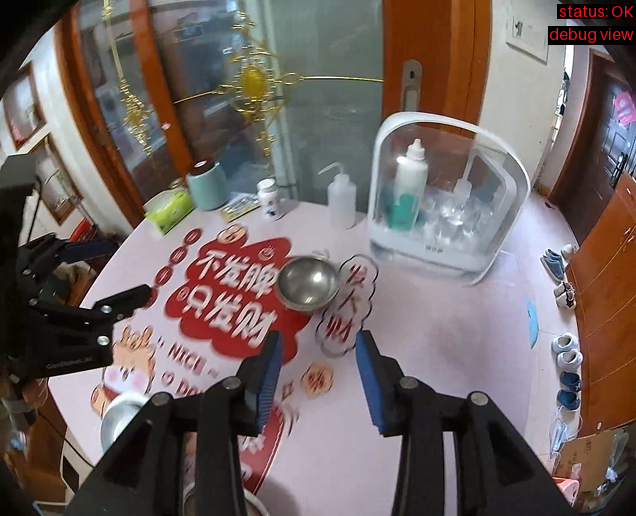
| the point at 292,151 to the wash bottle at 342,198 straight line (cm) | 21.1 |
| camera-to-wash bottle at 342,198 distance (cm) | 49.8 |
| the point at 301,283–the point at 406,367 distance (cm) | 23.8 |
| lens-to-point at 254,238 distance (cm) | 57.0 |
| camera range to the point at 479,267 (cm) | 37.3 |
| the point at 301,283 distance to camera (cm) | 44.1 |
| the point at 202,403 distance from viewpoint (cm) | 6.6 |
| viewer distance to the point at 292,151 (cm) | 57.3 |
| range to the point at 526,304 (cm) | 40.1 |
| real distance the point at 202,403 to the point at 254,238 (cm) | 53.3 |
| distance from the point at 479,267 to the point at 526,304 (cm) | 20.2 |
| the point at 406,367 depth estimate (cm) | 36.8 |
